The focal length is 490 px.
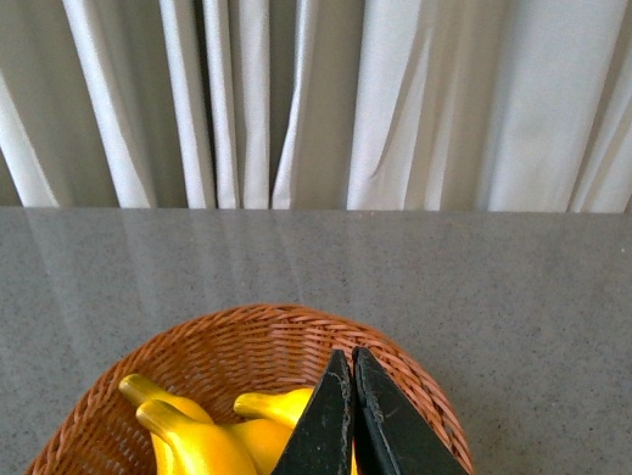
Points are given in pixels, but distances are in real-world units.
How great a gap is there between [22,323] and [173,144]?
287 millimetres

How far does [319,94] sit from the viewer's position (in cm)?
57.0

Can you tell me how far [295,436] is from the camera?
71mm

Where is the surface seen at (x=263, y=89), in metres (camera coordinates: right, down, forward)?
(-0.060, -0.168, 0.555)

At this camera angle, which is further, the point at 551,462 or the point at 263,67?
the point at 263,67

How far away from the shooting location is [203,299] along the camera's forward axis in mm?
492

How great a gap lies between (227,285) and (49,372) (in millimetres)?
182

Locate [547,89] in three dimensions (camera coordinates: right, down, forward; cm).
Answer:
(25.7, -16.4, 54.3)

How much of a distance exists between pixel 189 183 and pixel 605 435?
526 millimetres

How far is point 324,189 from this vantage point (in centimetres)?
64.5

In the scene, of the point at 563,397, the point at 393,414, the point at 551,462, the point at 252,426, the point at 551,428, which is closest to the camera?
the point at 393,414

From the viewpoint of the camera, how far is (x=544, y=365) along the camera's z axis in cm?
41.0

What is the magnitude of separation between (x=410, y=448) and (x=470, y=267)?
1.615 ft

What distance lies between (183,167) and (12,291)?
0.249 metres

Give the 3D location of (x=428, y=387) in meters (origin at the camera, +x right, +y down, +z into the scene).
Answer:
(0.072, 0.097, 0.308)

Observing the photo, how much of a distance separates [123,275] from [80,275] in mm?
48

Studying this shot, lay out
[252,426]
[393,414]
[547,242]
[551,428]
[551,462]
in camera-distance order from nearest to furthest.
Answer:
[393,414], [252,426], [551,462], [551,428], [547,242]

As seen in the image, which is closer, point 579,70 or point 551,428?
point 551,428

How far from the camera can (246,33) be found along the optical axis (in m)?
0.522

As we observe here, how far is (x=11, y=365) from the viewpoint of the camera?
0.414 metres

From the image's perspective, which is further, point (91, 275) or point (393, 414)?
point (91, 275)

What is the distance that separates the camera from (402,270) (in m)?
0.529

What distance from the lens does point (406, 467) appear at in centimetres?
6.5
